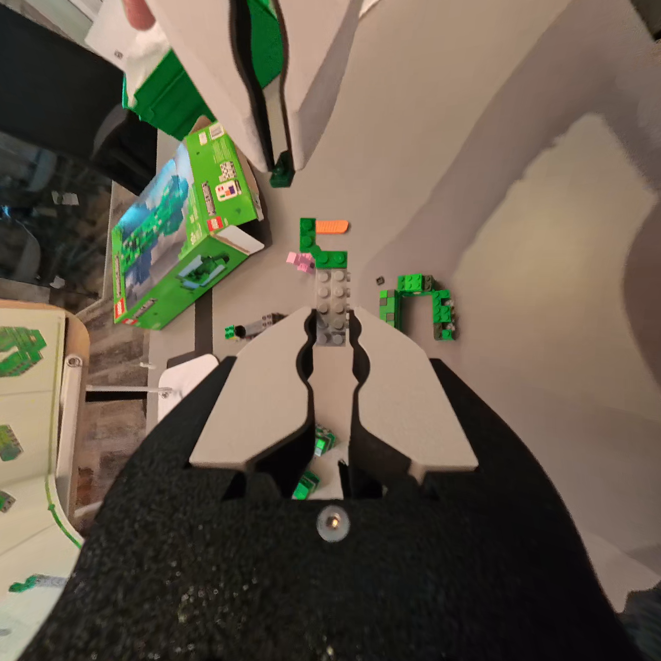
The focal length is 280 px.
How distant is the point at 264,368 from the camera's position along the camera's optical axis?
0.09 metres

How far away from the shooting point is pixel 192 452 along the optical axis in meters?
0.07

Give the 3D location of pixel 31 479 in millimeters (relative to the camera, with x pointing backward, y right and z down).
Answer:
(-263, -283, 141)

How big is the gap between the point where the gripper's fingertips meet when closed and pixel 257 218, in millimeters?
304

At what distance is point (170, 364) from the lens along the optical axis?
1.681 feet

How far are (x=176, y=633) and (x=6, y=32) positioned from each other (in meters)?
1.64

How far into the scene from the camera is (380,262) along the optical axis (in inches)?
12.89

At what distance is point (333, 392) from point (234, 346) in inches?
7.49

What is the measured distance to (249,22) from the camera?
89 millimetres

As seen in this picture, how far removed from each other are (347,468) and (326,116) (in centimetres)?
31.0

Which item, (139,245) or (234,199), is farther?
(139,245)

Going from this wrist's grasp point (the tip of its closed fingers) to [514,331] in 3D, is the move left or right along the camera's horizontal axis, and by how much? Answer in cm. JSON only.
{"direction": "right", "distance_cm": 16.5}

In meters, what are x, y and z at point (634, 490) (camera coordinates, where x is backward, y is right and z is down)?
(-0.197, 0.215, 0.114)

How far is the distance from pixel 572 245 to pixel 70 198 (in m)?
3.81

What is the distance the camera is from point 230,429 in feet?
0.23

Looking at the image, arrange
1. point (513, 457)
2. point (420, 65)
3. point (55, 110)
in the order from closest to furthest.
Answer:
point (513, 457) → point (420, 65) → point (55, 110)

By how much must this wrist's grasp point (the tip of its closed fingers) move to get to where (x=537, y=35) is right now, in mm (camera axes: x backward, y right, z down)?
(-134, 207, -286)

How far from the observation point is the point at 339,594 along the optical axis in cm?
4.2

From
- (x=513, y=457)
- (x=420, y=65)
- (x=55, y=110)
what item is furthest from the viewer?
(x=55, y=110)

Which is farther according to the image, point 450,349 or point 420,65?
point 420,65

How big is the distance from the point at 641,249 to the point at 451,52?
0.984 ft

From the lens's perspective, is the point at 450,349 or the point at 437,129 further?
the point at 437,129

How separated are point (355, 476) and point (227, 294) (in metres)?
0.34

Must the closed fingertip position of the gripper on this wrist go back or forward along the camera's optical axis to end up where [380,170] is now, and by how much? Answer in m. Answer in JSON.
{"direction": "forward", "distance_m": 0.203}

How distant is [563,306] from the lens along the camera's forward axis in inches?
9.20

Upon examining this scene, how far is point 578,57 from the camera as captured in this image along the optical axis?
256 millimetres

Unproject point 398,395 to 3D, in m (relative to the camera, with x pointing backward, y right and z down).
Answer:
(-0.081, 0.020, 0.019)
